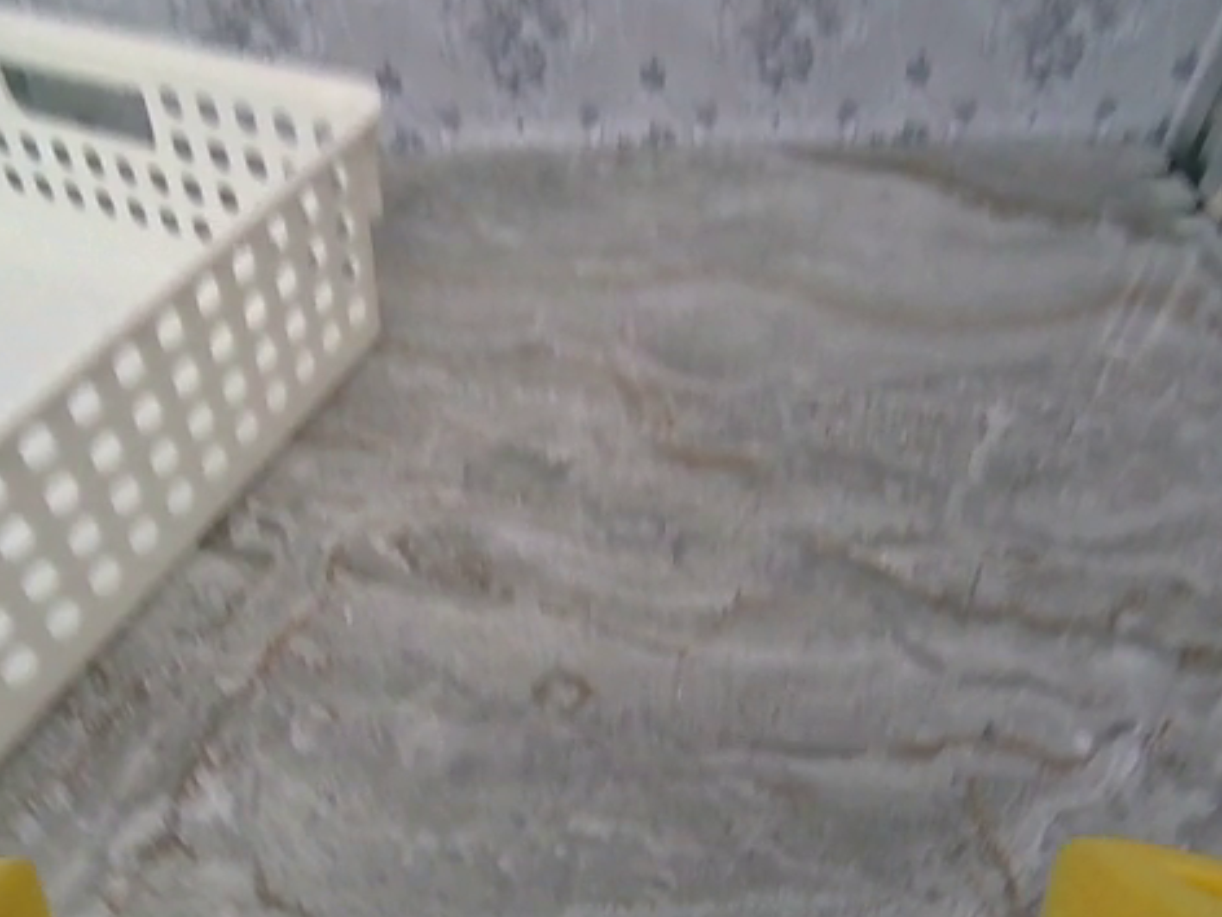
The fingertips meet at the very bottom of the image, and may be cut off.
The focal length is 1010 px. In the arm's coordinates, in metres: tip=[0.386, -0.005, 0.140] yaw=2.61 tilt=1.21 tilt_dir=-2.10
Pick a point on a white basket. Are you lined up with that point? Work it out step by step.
White basket: pixel (42, 268)
Going straight down, the gripper lands: below the image
Gap right in the image: about -0.182 m
Gap up in the image: about 0.285 m
Image right, in the arm's axes = (cos(yaw), sin(yaw)) = (cos(2.61), sin(2.61)) = (-0.862, 0.507)
Image up, in the arm's axes = (-sin(yaw), cos(yaw)) = (-0.507, -0.862)
Move = gap right * image right + gap up * image up = -0.182 * (-0.862, 0.507) + 0.285 * (-0.507, -0.862) = (0.012, -0.338) m
Goal = tip + move = (0.386, -0.005) + (0.012, -0.338) = (0.398, -0.343) m
Length of the move = sqrt(0.012^2 + (-0.338)^2) = 0.338 m
Lined up (within 0.02 m)? 0.338 >= 0.02, so no
